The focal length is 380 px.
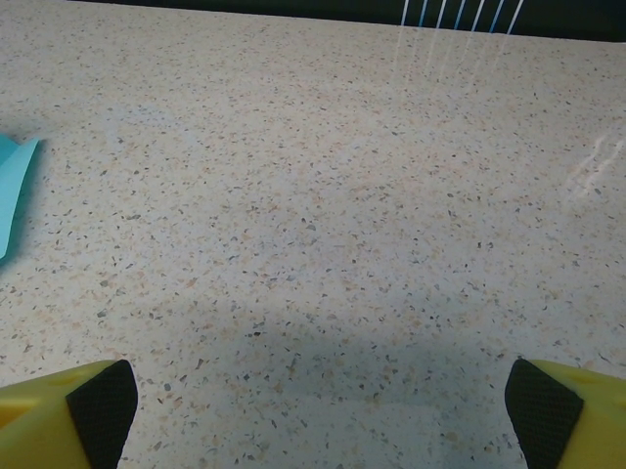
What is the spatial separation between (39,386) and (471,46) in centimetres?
41.9

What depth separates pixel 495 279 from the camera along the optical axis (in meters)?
0.201

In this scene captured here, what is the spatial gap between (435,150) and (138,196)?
197mm

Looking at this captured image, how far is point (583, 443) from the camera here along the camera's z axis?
2.69 inches

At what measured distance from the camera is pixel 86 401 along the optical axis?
7.6cm

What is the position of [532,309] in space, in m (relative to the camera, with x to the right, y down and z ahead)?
(0.109, 0.036, 0.191)

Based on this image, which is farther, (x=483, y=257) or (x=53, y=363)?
(x=483, y=257)

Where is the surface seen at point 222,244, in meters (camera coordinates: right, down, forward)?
(-0.050, 0.003, 0.209)

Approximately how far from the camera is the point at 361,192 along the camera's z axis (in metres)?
0.237

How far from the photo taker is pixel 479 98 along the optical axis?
31.1 cm

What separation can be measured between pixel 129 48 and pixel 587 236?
0.387 m

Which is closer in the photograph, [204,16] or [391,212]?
[391,212]

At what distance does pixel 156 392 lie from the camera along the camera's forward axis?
0.523ft

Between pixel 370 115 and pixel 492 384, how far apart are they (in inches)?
7.96

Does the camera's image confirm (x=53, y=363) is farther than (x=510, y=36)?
No

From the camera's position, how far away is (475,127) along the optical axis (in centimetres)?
28.5

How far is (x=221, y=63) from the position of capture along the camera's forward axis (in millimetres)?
329
